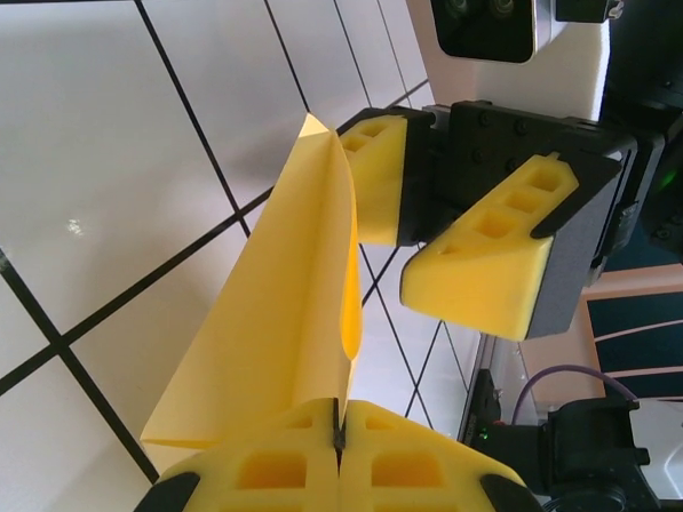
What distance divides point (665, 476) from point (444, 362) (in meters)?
0.185

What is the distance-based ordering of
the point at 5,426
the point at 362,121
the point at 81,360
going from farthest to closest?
1. the point at 362,121
2. the point at 81,360
3. the point at 5,426

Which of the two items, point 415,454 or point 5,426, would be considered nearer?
point 415,454

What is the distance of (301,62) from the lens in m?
0.288

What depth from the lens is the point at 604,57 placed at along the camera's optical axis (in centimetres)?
15.6

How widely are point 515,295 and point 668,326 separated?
0.664 metres

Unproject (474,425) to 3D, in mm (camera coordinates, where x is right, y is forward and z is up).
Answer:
(135, 461, -173)

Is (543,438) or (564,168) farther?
(543,438)

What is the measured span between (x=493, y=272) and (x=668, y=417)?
0.351 m

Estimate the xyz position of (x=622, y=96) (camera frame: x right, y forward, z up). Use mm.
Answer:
(128, 207, 73)

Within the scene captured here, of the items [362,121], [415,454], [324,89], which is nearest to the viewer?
[415,454]

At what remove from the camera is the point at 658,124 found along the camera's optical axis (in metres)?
0.208

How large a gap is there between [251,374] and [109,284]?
0.230ft

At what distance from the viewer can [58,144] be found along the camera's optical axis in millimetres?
146

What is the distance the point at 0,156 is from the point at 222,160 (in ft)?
0.309

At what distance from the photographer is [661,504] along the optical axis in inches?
14.17

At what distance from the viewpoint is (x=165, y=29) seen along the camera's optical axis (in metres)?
0.193

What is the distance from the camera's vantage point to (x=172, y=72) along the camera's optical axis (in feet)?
0.633

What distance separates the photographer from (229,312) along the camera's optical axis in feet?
0.399

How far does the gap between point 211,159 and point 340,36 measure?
0.634ft

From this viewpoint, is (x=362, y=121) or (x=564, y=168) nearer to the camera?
(x=564, y=168)

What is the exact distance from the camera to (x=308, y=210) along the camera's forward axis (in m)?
0.130

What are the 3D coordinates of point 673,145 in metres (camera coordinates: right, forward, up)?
(0.157, 0.216, 0.052)
